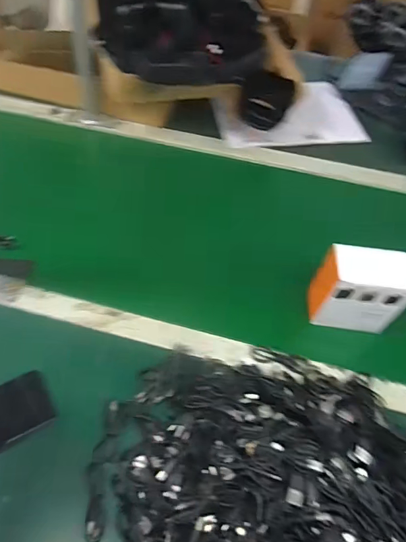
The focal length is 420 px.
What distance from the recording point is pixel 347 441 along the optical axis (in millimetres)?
467

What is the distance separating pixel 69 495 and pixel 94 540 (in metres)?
0.105

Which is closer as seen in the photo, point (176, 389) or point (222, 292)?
point (176, 389)

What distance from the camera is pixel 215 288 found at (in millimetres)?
637

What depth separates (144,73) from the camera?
0.730 meters

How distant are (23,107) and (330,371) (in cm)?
81.8

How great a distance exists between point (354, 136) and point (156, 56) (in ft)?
1.402

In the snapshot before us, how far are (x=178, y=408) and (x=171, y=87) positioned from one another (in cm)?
55.9

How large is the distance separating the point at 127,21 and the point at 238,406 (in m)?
0.699

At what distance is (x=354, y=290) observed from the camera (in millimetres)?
561

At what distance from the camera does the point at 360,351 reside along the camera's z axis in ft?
2.454

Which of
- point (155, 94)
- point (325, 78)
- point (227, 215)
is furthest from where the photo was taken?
point (325, 78)

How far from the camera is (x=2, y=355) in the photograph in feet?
1.669

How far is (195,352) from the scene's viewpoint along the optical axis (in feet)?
1.863

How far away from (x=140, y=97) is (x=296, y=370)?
536 millimetres

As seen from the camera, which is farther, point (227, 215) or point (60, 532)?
point (227, 215)

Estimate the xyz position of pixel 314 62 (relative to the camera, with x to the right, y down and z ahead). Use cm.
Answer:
(25.1, -48.7, 103.5)

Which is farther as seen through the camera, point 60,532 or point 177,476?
point 60,532

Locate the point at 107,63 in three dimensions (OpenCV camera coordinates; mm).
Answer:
(-170, -358, 718)

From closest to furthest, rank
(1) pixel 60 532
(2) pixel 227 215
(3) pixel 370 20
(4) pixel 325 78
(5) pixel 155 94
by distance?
1. (1) pixel 60 532
2. (2) pixel 227 215
3. (5) pixel 155 94
4. (4) pixel 325 78
5. (3) pixel 370 20

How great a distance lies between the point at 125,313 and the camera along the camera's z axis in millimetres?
593

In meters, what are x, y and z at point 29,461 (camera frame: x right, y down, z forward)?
(-0.216, 0.235, 0.492)

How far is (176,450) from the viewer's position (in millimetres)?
470
